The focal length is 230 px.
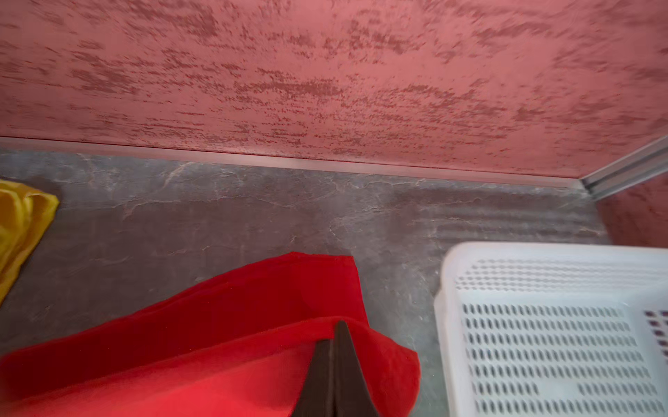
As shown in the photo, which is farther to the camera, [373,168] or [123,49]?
[373,168]

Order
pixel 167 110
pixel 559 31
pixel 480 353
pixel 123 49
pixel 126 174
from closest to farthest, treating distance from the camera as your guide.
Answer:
pixel 559 31, pixel 123 49, pixel 480 353, pixel 167 110, pixel 126 174

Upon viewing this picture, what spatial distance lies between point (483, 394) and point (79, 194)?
1.884 feet

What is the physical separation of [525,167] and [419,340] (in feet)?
1.105

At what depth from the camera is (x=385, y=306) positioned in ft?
0.991

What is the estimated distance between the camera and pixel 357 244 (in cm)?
33.3

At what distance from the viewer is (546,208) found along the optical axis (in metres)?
0.382

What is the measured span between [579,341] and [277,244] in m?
0.406

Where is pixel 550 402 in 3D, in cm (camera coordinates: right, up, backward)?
(25.4, -21.4, -26.9)

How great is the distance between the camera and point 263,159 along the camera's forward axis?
14.94 inches

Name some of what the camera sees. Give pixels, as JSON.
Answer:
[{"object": "red shorts", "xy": [216, 343]}]

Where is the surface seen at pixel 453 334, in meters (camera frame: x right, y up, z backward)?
(0.104, -0.104, -0.198)

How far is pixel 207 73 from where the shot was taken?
10.34 inches

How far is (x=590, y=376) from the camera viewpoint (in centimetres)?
28.2

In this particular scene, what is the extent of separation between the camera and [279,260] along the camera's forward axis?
0.306 m

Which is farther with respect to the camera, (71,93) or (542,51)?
(71,93)

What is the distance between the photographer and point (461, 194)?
0.380 metres

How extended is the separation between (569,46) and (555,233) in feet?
0.851
